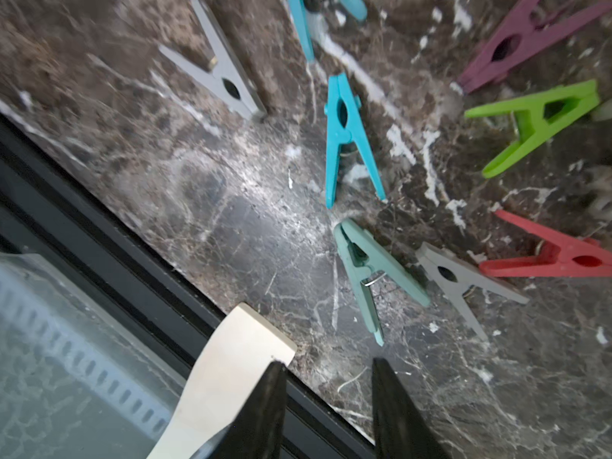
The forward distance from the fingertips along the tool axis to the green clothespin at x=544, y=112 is 5.9 cm.
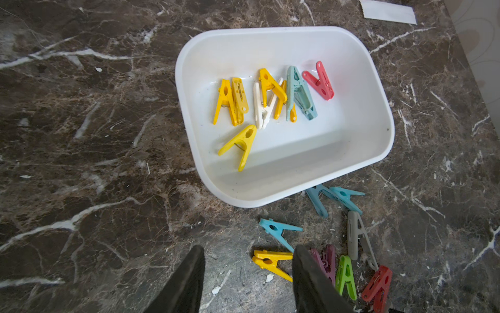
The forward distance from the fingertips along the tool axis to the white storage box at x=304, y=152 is 16.1 cm.
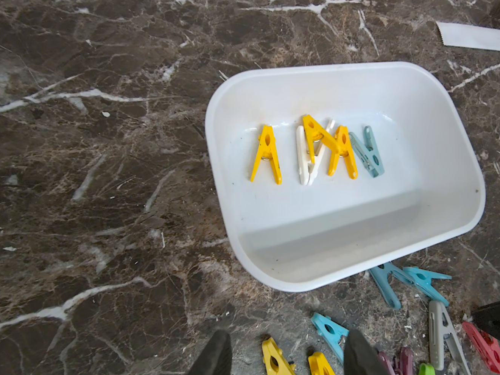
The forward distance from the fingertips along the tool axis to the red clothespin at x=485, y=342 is 11.0 cm.
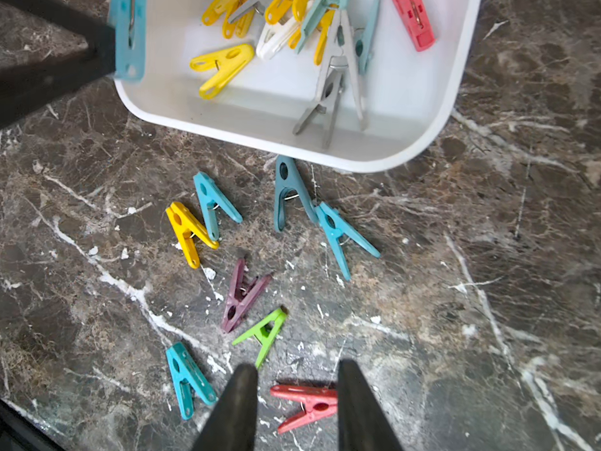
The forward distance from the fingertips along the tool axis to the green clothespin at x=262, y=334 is 12.2 cm.
